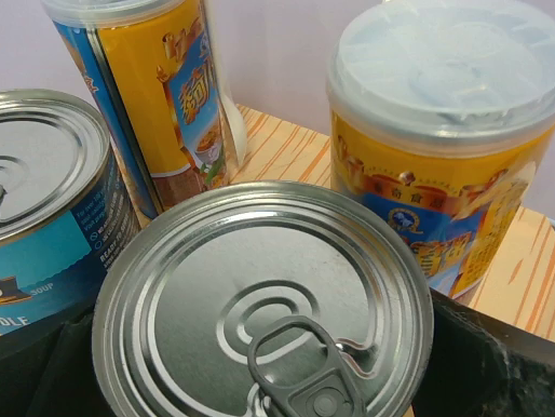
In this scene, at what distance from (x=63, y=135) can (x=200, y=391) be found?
125mm

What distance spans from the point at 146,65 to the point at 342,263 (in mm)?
134

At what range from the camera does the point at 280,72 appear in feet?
1.13

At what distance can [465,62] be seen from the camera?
0.12m

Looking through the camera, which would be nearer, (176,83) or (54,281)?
(54,281)

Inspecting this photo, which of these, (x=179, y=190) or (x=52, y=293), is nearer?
(x=52, y=293)

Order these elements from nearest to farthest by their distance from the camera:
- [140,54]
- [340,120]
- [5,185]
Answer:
1. [340,120]
2. [5,185]
3. [140,54]

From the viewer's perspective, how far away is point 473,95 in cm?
10.7

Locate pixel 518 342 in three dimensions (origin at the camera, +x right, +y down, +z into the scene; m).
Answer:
(0.049, 0.027, 0.085)

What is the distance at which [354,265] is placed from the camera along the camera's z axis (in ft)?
0.32

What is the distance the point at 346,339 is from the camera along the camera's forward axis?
0.287 ft

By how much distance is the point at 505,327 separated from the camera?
9.5cm

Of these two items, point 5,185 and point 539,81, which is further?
point 5,185

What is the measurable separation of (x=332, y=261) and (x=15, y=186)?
117mm

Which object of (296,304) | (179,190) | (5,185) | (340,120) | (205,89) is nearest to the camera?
(296,304)

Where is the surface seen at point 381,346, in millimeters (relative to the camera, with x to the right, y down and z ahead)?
(22, 29, 87)

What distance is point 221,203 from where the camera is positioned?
0.11 m

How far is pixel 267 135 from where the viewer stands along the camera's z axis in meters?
0.31

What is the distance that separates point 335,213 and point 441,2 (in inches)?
3.10

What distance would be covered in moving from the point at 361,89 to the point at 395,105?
0.038 ft

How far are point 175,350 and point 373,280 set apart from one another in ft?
0.15

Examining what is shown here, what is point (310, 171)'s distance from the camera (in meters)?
0.29

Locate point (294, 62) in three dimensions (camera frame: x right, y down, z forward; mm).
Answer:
(13, -114, 335)
